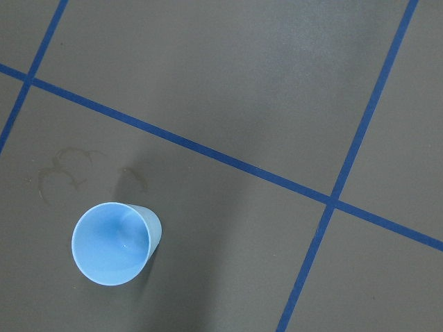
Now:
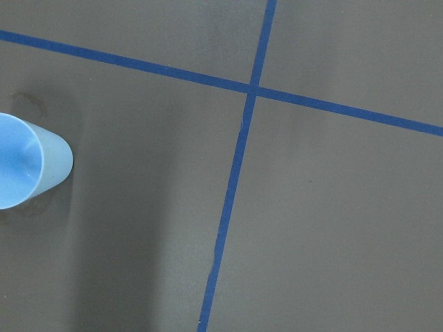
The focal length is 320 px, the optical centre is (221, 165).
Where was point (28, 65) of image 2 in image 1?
[140, 147]
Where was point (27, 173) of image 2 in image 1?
[121, 241]
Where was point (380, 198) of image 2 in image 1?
[442, 329]
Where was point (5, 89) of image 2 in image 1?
[117, 163]
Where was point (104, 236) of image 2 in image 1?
[173, 309]
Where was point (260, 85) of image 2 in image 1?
[340, 199]
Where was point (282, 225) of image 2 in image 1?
out of view
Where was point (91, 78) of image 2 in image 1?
[189, 167]
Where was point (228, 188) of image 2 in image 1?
[294, 289]
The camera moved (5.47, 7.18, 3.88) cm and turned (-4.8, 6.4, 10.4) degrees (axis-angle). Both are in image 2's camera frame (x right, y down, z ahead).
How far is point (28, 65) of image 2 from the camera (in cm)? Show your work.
Same point in image 1: (140, 147)
Lens distortion: small
Without the rotation = (140, 147) rotated by (4.8, -6.4, -10.4) degrees = (96, 138)
Shift in y = 138 - 65 = 73 px
Pixels from centre = 138 - 165 = -27 px
Depth = (focal length * move down - pixels from centre * move ahead) / shift = (320 * 7.18 - (-27) * 3.88) / 73 = (2297.6 - (-104.76)) / 73 = 2402.36 / 73 = 32.9 cm
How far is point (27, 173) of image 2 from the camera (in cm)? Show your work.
Same point in image 1: (121, 241)
Lens distortion: small
Without the rotation = (121, 241) rotated by (4.8, -6.4, -10.4) degrees = (96, 236)
Shift in x = 96 - 27 = 69 px
Pixels from centre = 96 - 221 = -125 px
Depth = (focal length * move right - pixels from centre * move ahead) / shift = (320 * 5.47 - (-125) * 3.88) / 69 = (1750.4 - (-485)) / 69 = 2235.4 / 69 = 32.4 cm
